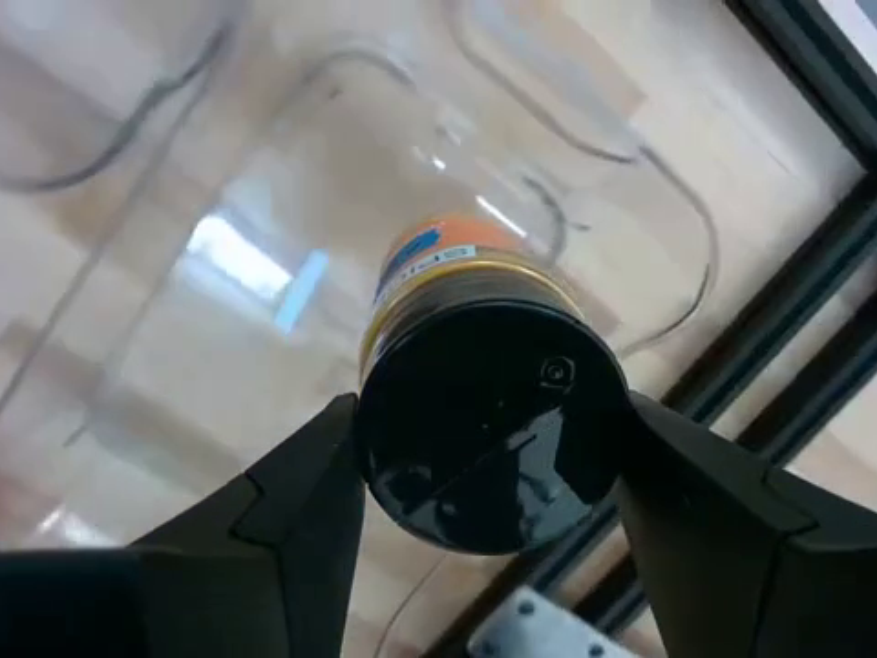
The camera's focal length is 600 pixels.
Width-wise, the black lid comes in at 4.0 centimetres.
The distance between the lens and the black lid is 9.4 centimetres.
